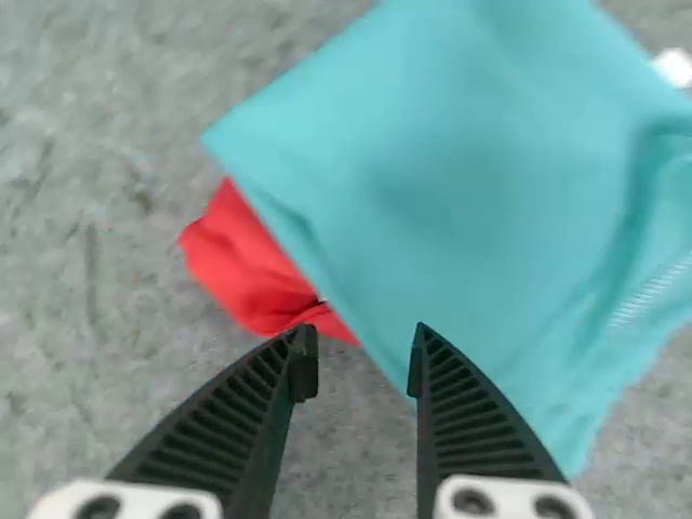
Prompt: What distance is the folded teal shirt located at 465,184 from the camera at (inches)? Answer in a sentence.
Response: The estimated depth of the folded teal shirt located at 465,184 from the camera is 6.9 in.

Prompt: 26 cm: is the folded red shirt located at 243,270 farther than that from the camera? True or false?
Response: false

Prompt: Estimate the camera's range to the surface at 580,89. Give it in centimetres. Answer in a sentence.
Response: The distance from the camera to the surface at 580,89 is 17.5 cm.

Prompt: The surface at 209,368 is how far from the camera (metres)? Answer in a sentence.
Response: The surface at 209,368 appears at a camera distance of 0.229 m.

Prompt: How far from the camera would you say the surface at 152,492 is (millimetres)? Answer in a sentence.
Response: From the viewpoint of this photo, the surface at 152,492 is 72 mm away.

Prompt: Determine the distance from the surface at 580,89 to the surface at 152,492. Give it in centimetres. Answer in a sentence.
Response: The vector from the surface at 580,89 to the surface at 152,492 has a length of 17.9 cm.

